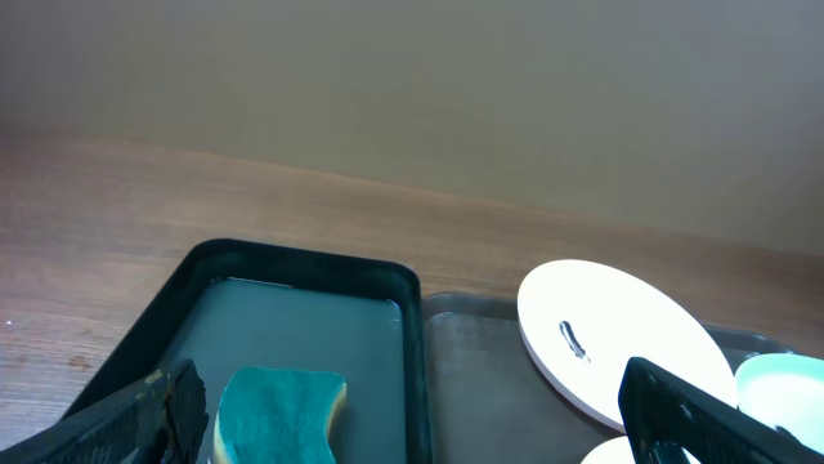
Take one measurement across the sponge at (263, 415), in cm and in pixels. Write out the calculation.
Actual span ≈ 6.3 cm
Endpoints: (217, 414), (333, 419)
Span in the image = √((333 - 217)² + (419 - 414)²) = 116 px
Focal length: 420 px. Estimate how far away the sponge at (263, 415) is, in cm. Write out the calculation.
Depth = focal length × actual span / span in the image = 420 × 6.3 / 116 = 22.8 cm
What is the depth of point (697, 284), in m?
0.539
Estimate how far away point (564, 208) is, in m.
0.657
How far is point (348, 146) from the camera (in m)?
0.602
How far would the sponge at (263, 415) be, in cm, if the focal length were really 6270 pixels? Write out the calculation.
Depth = focal length × actual span / span in the image = 6270 × 6.3 / 116 = 340.5 cm
